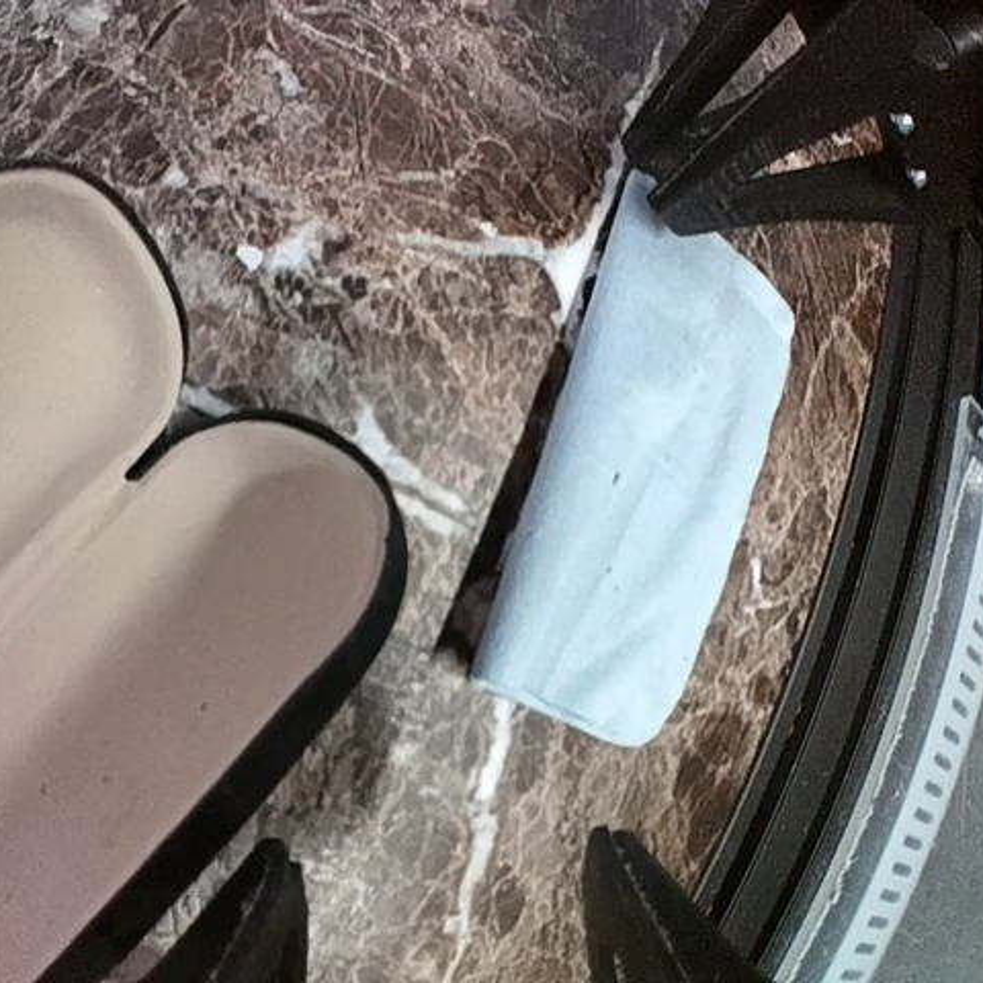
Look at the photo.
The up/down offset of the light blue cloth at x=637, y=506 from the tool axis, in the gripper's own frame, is two centimetres up.
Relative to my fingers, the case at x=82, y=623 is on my left.
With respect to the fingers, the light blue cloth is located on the right.
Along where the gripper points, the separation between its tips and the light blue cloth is eight centimetres.
